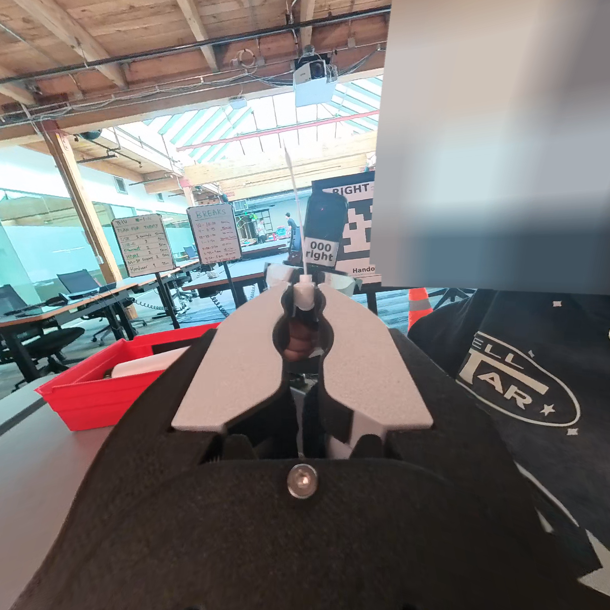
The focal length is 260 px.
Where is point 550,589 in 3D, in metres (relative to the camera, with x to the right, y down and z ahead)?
(0.038, 0.044, 0.039)

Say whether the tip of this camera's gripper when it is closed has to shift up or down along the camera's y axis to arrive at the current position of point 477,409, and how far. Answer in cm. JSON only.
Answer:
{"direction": "down", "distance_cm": 3.7}

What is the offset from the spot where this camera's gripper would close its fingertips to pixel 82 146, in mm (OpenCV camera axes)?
(-4048, -2867, 4505)

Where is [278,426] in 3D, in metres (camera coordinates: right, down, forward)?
(-0.008, 0.035, 0.075)

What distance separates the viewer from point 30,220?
14.538 feet

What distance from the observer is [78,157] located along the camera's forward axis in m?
4.87

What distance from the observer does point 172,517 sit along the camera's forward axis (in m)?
0.04

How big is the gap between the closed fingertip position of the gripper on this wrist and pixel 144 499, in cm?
11.1

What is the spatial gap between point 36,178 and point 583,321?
7.05 meters

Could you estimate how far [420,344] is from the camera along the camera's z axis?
0.39 m

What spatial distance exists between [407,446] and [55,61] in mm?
5262

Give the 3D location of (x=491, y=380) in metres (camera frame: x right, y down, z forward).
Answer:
(0.194, 0.079, 0.267)

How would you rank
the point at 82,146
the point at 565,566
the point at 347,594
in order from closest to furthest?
the point at 347,594
the point at 565,566
the point at 82,146

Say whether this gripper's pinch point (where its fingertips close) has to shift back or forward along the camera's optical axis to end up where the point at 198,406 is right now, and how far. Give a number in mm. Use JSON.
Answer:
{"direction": "back", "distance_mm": 76}

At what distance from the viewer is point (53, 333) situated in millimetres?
2517

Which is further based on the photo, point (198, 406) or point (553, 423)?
point (553, 423)

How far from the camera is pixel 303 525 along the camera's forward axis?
44 millimetres

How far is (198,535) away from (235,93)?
467.6cm

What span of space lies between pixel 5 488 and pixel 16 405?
36.7 cm

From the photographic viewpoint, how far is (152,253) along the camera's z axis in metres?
1.47

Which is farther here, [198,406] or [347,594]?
[198,406]

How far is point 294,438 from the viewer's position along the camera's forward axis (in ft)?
1.08

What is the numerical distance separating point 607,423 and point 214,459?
26.1 centimetres

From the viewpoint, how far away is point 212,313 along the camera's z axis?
12.740ft

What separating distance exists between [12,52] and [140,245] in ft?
12.33

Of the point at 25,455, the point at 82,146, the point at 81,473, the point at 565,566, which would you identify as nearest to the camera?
the point at 565,566

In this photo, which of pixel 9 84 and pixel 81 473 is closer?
pixel 81 473
